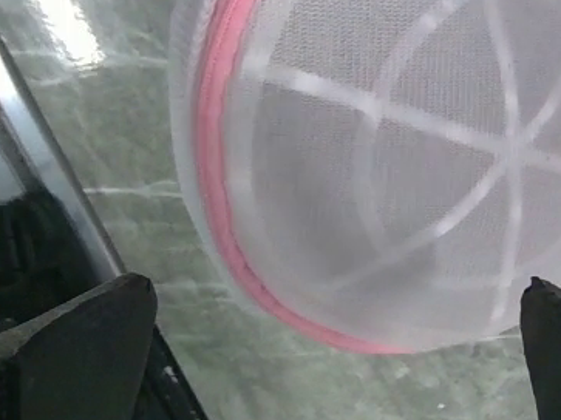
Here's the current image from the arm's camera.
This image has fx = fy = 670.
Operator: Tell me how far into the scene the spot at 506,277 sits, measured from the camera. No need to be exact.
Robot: I'd say 196 millimetres.
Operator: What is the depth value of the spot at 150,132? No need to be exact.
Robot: Approximately 289 millimetres.
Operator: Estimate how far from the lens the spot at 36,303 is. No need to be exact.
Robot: 311 millimetres or so.
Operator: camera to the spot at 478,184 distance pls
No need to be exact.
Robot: About 170 millimetres.
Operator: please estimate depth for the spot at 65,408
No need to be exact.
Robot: 111 millimetres, roughly.
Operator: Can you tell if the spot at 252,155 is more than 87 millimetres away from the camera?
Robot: yes
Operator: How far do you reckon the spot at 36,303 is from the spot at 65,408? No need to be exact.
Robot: I get 214 millimetres.
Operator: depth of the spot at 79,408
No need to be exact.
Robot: It's about 116 millimetres away.
